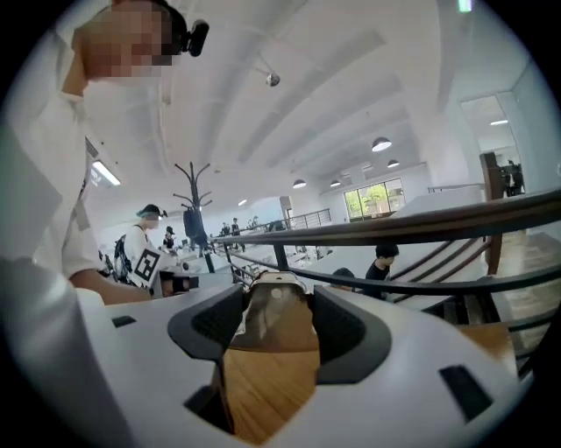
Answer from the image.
distance from camera to the point at column 178, row 122? Tell me briefly.
Answer: Close to 2.35 metres.
Along the viewing direction, how far away is the point at column 199, row 141? Tell me briefly.
Answer: Approximately 3.36 metres.
Which is the closer of the two, the point at column 186, row 224 or the point at column 238, row 118? Tell me briefly.
Answer: The point at column 186, row 224, it seems.
Ranking the point at column 185, row 142 and the point at column 177, row 129 by distance from the camera, which comes out farther? Answer in a sentence.
Answer: The point at column 185, row 142 is further away.
